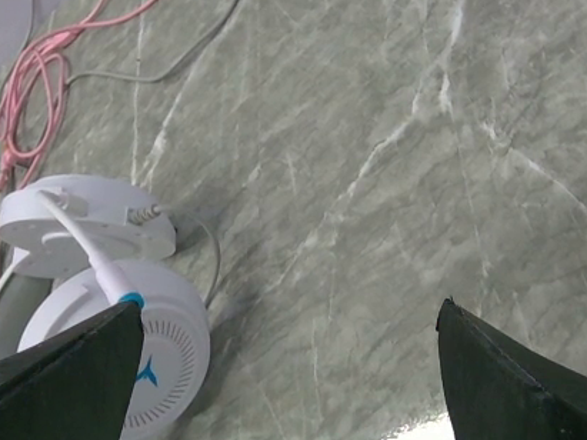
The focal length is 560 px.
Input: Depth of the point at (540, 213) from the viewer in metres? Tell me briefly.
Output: Looks like 0.237 m.
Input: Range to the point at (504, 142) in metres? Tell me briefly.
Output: Around 0.258 m.
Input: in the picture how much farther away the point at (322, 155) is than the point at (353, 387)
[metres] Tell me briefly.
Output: Close to 0.058 m.
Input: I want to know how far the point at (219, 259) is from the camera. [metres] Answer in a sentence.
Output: That's 0.339 m.
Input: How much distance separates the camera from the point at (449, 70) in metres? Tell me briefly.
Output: About 0.288 m from the camera.
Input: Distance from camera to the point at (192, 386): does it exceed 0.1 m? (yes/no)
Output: Yes
